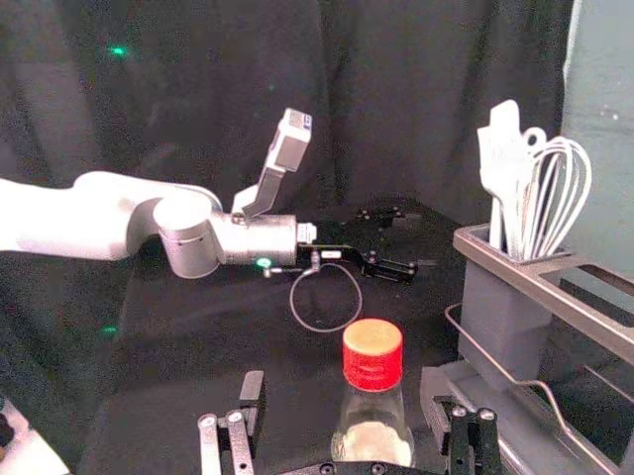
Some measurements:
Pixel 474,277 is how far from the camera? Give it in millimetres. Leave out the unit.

323

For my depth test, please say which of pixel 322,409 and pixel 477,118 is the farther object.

pixel 477,118

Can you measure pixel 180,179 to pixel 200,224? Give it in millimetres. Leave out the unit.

450

